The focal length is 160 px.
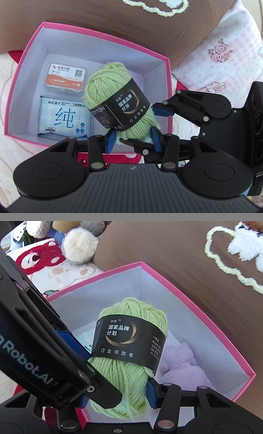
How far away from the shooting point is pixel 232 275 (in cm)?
18.9

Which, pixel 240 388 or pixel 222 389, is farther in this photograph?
pixel 222 389

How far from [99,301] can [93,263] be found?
240mm

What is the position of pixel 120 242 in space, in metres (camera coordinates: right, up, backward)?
(-0.022, 0.219, -0.375)

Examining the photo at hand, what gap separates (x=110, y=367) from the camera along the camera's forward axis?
117 millimetres

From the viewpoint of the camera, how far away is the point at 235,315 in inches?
7.61

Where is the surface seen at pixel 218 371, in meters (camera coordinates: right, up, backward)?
(0.143, -0.068, -0.234)

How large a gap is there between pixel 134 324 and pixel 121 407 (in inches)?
2.62

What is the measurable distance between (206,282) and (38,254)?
62.7 centimetres

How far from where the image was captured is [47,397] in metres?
0.055

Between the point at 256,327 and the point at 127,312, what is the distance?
171 millimetres

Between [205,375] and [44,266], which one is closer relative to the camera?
[205,375]

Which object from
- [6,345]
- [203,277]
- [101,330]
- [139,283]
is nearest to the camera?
[6,345]

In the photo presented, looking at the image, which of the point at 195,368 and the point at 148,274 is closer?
the point at 195,368

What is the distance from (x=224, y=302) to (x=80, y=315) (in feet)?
0.879

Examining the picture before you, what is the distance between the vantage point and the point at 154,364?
12.8 centimetres

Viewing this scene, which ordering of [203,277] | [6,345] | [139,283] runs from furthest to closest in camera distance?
[139,283], [203,277], [6,345]

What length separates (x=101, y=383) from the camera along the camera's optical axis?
9.1 cm

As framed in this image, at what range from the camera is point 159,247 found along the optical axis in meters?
0.291

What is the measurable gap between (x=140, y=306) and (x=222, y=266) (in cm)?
15.5

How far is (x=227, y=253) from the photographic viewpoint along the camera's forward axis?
0.624 ft

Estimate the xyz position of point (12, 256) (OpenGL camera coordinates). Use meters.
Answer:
(-0.514, 0.335, -0.533)

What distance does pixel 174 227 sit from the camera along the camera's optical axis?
0.262 meters
